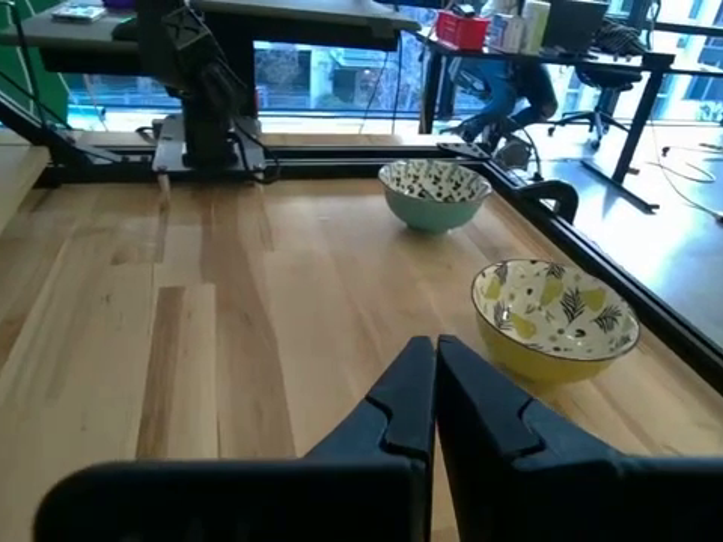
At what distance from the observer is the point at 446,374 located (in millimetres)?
85

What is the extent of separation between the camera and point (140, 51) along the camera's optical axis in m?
0.523

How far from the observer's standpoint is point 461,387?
3.05 inches

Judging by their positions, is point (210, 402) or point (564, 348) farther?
point (564, 348)

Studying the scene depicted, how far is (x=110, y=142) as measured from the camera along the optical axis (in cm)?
63.3

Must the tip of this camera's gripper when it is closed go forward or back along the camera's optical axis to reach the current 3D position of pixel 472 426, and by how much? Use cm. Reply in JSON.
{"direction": "back", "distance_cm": 3.8}

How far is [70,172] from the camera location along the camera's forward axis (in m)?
0.558

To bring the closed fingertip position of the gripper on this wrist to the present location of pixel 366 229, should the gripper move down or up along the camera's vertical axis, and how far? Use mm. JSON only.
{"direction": "up", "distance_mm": 64}

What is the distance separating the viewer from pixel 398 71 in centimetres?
307.8

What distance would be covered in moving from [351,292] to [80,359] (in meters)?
0.208

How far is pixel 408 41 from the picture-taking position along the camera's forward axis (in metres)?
3.099

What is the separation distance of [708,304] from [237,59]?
2.061 m

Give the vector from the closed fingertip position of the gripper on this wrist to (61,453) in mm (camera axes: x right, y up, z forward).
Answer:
(-184, -83, 173)

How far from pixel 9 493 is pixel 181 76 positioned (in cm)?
41.3

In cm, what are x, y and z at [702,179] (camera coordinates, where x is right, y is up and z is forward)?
(237.8, 63.6, 325.8)

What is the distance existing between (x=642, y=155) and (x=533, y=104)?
1109mm

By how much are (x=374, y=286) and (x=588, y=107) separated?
377.8cm

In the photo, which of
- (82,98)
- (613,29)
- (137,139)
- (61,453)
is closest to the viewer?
(61,453)

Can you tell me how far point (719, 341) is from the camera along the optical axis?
1.778 m

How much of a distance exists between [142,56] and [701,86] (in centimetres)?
509.4

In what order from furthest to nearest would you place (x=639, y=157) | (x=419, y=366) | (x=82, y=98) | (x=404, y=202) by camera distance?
(x=639, y=157) > (x=82, y=98) > (x=404, y=202) > (x=419, y=366)

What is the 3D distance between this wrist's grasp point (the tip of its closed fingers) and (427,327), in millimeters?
296

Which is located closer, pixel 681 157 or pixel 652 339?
pixel 652 339

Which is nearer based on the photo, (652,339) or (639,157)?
(652,339)

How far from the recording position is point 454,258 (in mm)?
496

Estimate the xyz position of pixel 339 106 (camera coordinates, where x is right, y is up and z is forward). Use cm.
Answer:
(-14.3, 113.5, 340.2)

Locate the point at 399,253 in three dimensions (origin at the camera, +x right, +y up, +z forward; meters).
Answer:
(0.040, 0.017, 0.496)
